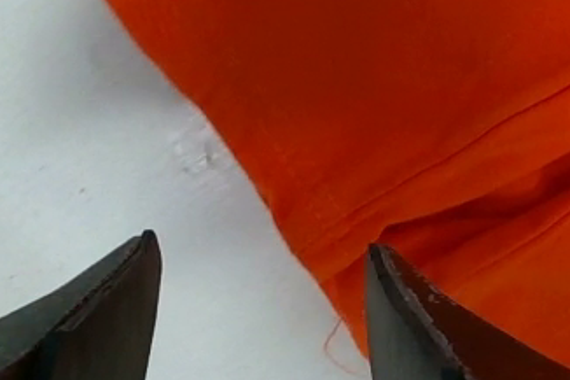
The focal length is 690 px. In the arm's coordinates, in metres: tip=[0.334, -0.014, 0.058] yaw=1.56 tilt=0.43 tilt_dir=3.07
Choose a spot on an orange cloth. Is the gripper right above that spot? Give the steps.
Orange cloth: at (506, 20)
Spot straight below the gripper: (263, 185)
Error right in the picture ~ 0.059 m
Error up in the picture ~ 0.044 m
Picture right, in the arm's axes = (cos(yaw), sin(yaw)) = (cos(1.56), sin(1.56)) = (0.011, 1.000)
Picture up, in the arm's axes = (-sin(yaw), cos(yaw)) = (-1.000, 0.011)
Move = error right * picture right + error up * picture up = 0.059 * (0.011, 1.000) + 0.044 * (-1.000, 0.011) = (-0.043, 0.059) m
Target = tip + move = (0.334, -0.014) + (-0.043, 0.059) = (0.291, 0.045) m
Distance to move = sqrt((-0.043)**2 + 0.059**2) = 0.073 m
Lined up (within 0.02 m)? 0.073 >= 0.02, so no
